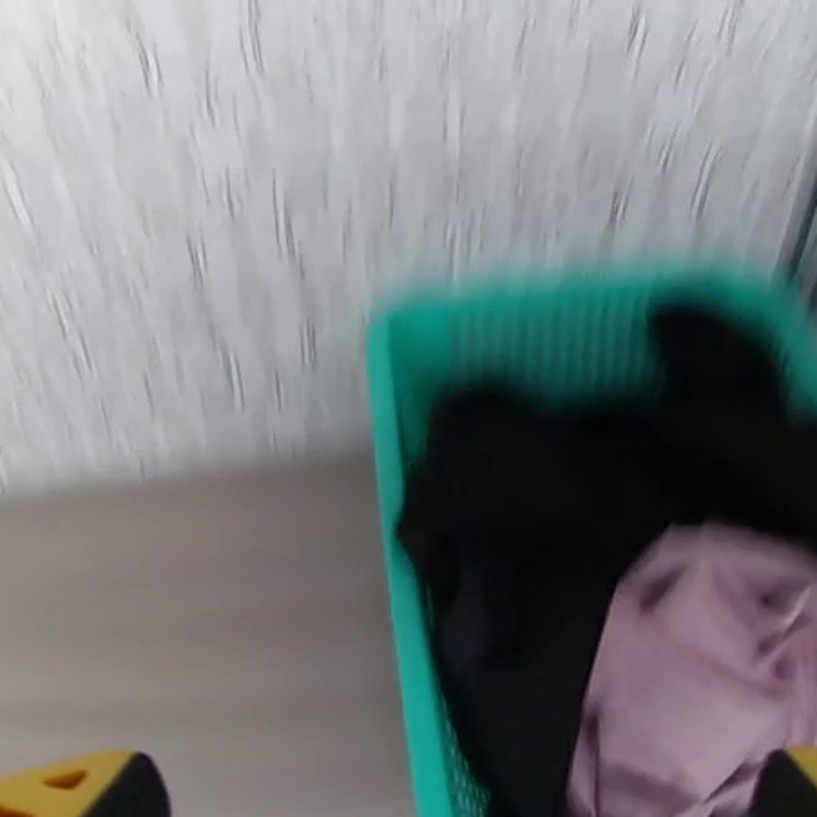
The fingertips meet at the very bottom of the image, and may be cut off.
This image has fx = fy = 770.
the black garment seen at (531, 506) L-R distance from jaws - 21 mm to the right.
distance, fingertips to the cloth seen at (738, 654) - 243 mm.
approach-axis distance from the jaw tips to the basket seen at (566, 334) - 379 mm.
